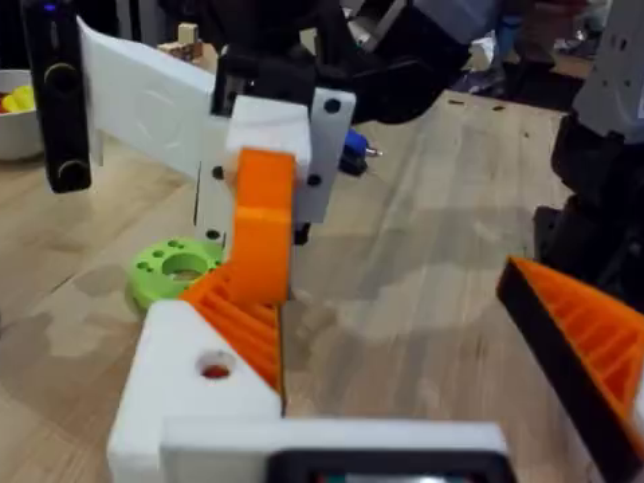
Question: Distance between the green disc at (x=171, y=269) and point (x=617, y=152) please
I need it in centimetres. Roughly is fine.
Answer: 37 cm

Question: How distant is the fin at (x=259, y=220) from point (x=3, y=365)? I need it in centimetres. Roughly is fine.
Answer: 28 cm

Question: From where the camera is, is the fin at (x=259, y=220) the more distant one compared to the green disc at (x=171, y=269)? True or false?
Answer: false

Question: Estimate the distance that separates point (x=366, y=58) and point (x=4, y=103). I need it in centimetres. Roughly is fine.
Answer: 46 cm

